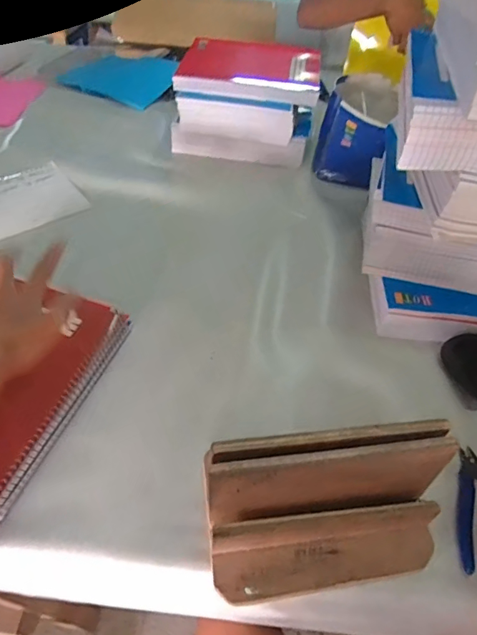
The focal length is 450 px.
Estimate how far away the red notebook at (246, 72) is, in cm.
82.4
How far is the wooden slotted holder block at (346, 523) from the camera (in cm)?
37.8
